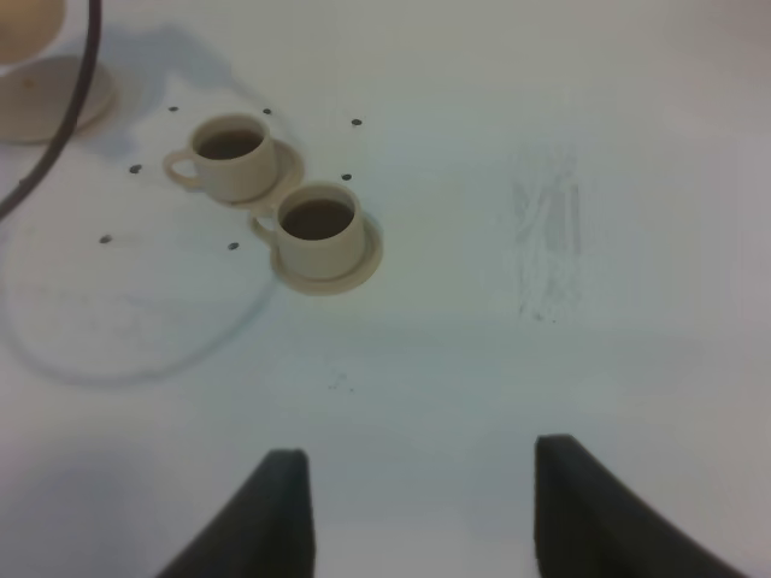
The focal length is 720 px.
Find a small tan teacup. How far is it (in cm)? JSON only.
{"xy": [231, 151], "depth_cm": 53.9}
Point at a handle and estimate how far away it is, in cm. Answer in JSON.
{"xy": [194, 181], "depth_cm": 56.2}
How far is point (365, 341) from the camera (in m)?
0.454
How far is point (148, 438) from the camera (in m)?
0.421
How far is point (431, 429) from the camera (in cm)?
41.1
